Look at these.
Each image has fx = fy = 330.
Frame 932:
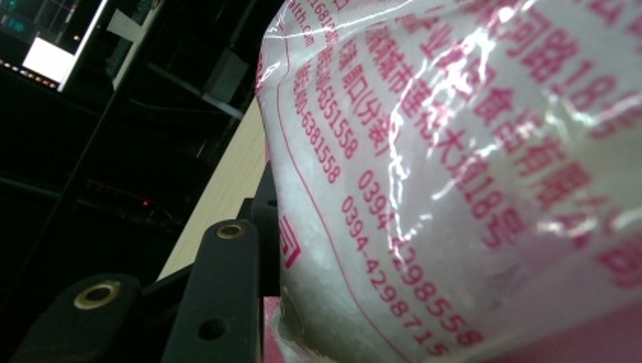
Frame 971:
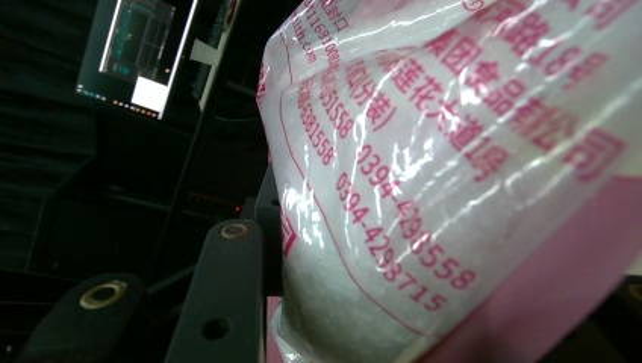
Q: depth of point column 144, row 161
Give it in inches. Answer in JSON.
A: {"value_in": 72.8}
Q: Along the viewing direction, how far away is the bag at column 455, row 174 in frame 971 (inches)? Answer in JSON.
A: {"value_in": 2.2}
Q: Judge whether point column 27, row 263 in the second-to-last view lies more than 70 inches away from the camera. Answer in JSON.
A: {"value": false}
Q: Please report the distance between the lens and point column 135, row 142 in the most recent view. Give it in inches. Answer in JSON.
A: {"value_in": 71.1}
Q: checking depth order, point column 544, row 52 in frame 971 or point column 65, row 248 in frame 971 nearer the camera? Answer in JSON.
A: {"value": "point column 544, row 52 in frame 971"}
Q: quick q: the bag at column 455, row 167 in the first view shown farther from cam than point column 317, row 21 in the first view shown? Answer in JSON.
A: {"value": false}
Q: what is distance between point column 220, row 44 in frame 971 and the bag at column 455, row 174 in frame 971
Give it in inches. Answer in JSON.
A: {"value_in": 53.2}
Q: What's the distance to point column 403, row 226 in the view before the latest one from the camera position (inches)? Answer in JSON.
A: {"value_in": 2.4}
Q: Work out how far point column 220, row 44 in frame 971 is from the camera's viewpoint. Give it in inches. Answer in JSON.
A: {"value_in": 48.7}
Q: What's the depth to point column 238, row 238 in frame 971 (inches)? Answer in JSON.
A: {"value_in": 3.1}
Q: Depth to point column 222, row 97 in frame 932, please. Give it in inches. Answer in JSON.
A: {"value_in": 63.6}
